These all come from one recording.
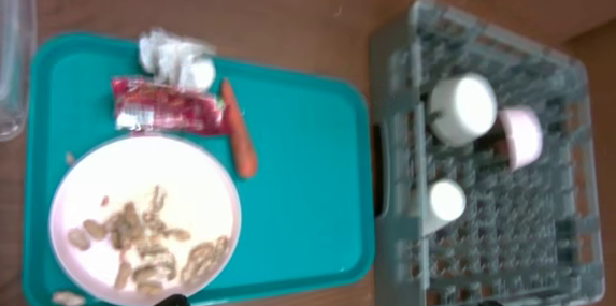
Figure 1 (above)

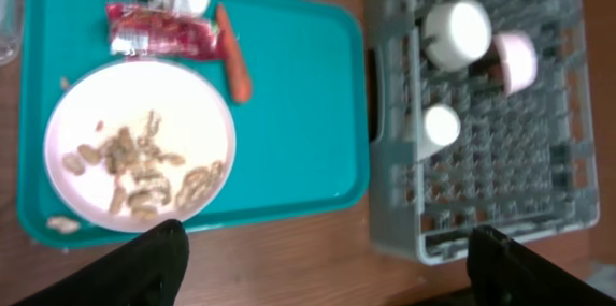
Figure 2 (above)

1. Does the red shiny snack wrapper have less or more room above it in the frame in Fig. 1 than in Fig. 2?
More
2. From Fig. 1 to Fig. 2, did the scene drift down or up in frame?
Up
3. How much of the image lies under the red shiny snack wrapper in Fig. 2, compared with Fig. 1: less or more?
More
